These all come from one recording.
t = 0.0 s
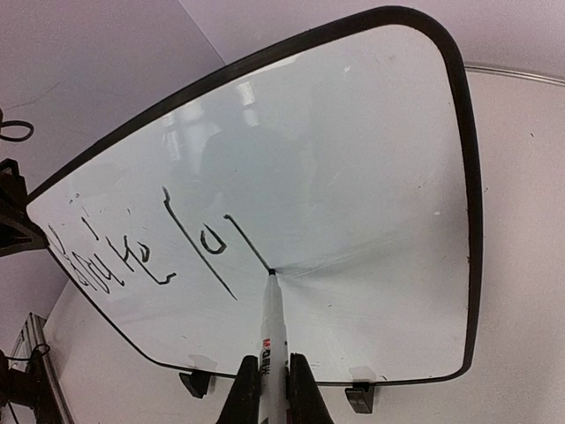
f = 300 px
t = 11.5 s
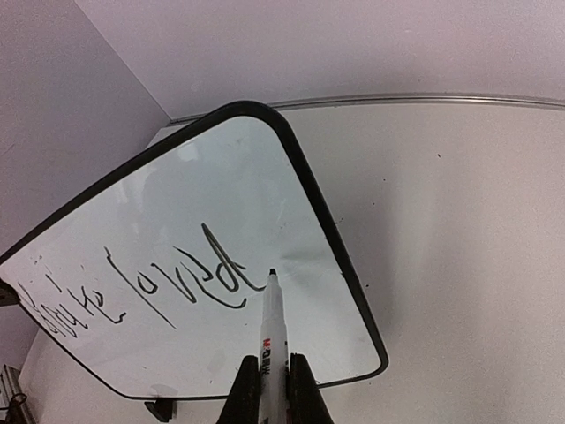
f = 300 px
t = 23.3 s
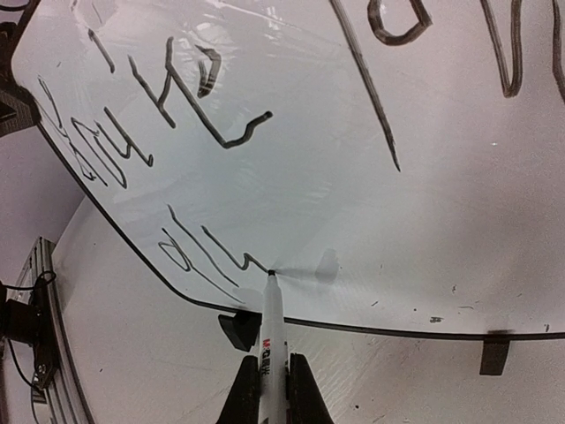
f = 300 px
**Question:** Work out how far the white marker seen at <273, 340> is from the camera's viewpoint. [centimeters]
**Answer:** 10.2

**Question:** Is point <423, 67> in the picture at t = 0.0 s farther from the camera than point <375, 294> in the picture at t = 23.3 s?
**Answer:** No

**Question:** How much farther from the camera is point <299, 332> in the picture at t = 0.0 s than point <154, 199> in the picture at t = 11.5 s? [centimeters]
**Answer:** 2.9

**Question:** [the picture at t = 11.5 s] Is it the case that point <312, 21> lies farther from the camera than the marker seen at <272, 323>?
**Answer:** Yes

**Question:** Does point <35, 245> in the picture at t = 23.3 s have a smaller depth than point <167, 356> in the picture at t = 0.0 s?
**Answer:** No

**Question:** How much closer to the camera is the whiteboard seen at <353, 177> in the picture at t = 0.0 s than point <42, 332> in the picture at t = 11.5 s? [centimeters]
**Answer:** 36.5

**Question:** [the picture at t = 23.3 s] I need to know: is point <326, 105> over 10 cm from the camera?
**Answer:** No

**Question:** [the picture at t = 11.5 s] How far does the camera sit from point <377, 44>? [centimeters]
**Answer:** 37.1

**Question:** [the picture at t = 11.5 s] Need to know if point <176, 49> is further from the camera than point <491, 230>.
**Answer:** Yes

